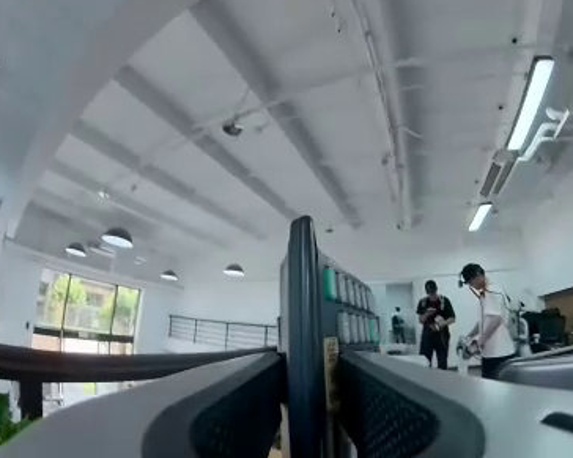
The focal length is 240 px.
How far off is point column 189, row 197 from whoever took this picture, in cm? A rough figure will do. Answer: It's roughly 516cm from the lens.
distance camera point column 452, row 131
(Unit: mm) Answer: About 2668mm.
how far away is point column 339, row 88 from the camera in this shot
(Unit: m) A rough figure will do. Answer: 2.54m, roughly.
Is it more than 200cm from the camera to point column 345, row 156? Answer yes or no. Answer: yes
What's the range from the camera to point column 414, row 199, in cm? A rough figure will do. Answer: That's 442cm.
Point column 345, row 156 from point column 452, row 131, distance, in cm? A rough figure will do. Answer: About 167cm apart.
